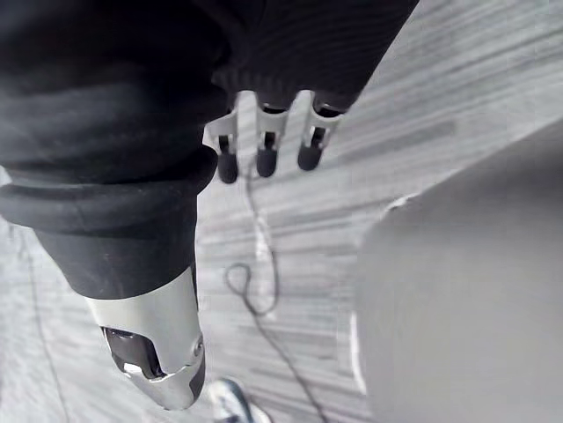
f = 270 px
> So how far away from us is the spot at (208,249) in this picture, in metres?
roughly 0.963 metres
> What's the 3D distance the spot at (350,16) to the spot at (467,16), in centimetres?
roughly 69.0 centimetres
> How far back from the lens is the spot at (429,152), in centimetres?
roughly 55.2 centimetres
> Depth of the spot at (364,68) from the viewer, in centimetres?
roughly 8.1 centimetres
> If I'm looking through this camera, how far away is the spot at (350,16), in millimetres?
roughly 62 millimetres
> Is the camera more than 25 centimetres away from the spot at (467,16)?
yes
